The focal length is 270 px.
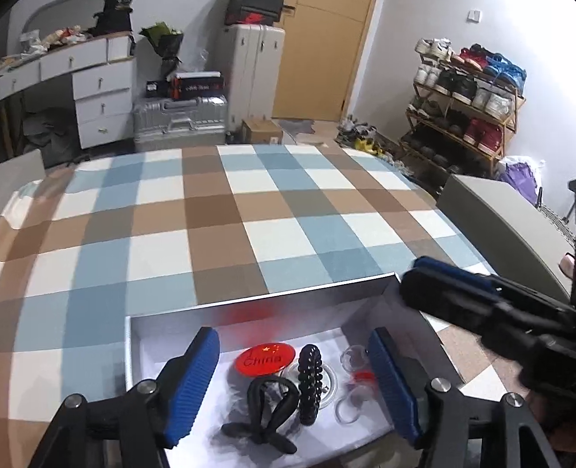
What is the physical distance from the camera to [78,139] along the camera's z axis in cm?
118.9

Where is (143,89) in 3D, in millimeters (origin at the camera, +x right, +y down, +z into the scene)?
(-816, -851, 1243)

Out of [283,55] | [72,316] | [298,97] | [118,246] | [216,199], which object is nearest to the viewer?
[72,316]

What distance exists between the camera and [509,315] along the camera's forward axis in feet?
0.248

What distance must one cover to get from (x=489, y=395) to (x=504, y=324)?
187 mm

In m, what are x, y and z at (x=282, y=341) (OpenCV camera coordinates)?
(-0.005, 0.082, 0.196)

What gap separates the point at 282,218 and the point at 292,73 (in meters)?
2.017

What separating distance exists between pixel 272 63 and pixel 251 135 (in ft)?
1.567

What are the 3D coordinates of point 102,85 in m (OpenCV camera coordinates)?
(-0.963, -0.810, 1.024)

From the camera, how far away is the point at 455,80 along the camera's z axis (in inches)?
42.27

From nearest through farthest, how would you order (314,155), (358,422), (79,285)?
(358,422) < (79,285) < (314,155)

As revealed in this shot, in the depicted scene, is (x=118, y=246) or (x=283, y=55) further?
(x=283, y=55)

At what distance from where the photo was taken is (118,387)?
144 mm

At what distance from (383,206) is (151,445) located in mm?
400

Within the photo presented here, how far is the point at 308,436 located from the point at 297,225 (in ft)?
0.742

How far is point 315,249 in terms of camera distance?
29.0cm

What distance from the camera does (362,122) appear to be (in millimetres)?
2221

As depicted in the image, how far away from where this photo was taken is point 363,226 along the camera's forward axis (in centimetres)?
34.1

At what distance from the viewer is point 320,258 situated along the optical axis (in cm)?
28.2

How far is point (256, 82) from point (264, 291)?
1471 millimetres

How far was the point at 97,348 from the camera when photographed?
16.1 cm

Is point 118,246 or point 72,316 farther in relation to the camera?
point 118,246

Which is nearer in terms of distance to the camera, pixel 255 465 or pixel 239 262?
pixel 255 465
